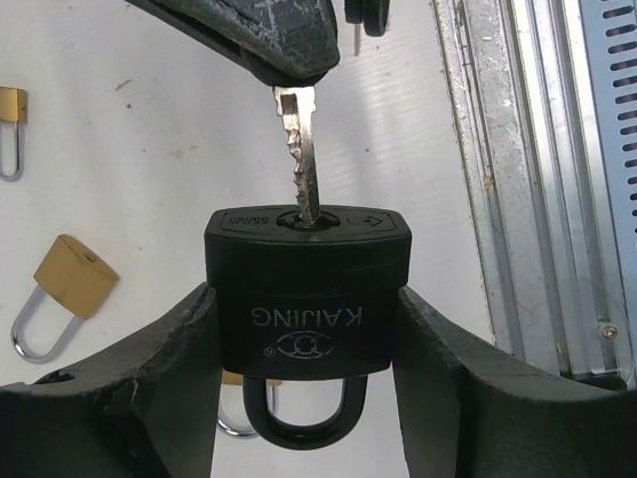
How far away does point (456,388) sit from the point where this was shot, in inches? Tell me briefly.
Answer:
The z-distance from the camera to point (456,388) is 3 inches.
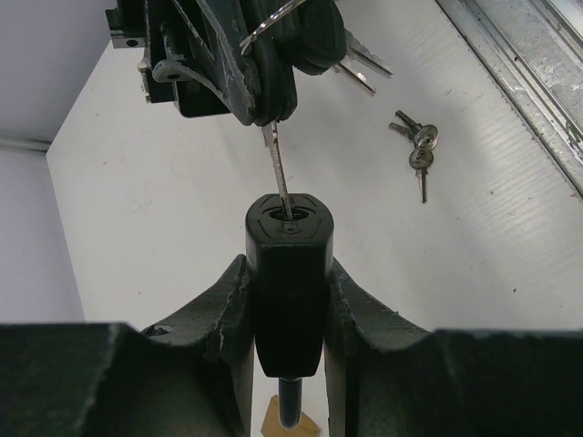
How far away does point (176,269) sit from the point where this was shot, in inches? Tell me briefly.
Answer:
The z-distance from the camera to point (176,269) is 19 inches.
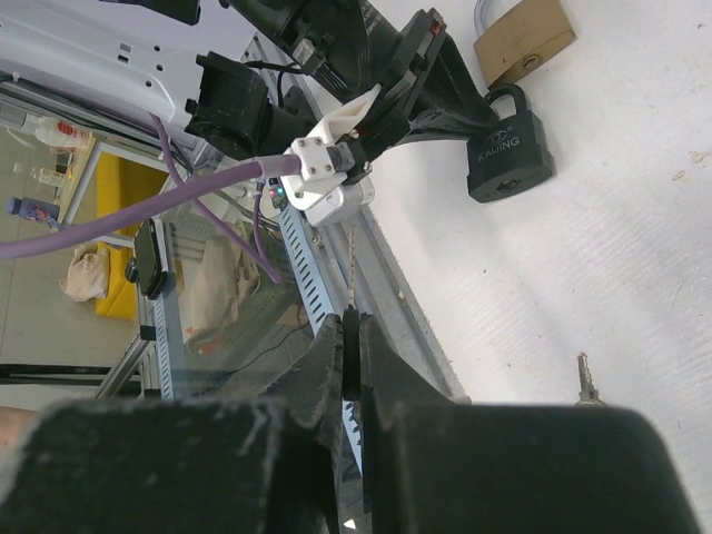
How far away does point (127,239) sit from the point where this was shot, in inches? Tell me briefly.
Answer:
The z-distance from the camera to point (127,239) is 88 inches.
